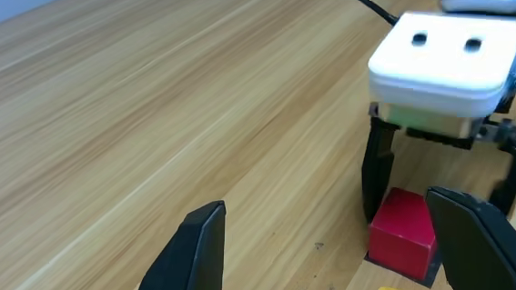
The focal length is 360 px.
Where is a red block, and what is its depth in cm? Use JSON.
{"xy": [402, 237], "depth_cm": 23.2}
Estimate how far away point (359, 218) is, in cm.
29.5
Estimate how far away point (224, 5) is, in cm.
66.3
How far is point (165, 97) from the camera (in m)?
0.466
